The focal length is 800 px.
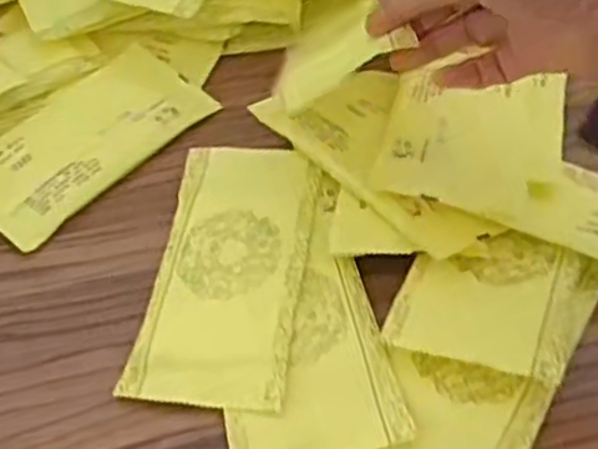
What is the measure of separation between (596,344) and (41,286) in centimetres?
30.6

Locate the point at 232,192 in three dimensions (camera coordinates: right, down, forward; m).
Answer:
(-0.040, -0.019, 0.477)

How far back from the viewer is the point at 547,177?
1.502 ft

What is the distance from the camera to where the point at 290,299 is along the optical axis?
42.4 cm

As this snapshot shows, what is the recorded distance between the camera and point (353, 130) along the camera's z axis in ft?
1.61

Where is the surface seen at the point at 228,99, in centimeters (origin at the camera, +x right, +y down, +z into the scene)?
(-5.0, -8.9, 56.9)

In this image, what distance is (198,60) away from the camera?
59.4cm

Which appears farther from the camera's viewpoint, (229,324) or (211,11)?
(211,11)

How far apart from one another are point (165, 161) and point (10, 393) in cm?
18.0

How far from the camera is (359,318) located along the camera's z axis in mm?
419

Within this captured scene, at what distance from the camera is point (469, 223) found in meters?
0.43

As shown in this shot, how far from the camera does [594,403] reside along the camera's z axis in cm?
39.1

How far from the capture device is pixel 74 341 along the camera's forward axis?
43.6 cm

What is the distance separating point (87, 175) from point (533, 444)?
306 millimetres

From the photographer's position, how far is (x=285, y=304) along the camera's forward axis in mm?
421

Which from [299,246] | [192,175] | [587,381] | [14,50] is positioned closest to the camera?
[587,381]

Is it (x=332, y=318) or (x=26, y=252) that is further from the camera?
(x=26, y=252)

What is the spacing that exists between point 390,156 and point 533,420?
0.16m

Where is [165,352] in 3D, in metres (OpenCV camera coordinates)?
(-0.069, 0.065, 0.411)

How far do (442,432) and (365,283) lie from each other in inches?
3.80

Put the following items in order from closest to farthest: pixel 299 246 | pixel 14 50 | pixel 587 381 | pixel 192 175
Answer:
1. pixel 587 381
2. pixel 299 246
3. pixel 192 175
4. pixel 14 50

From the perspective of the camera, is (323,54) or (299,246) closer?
(299,246)

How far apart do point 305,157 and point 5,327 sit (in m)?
0.20
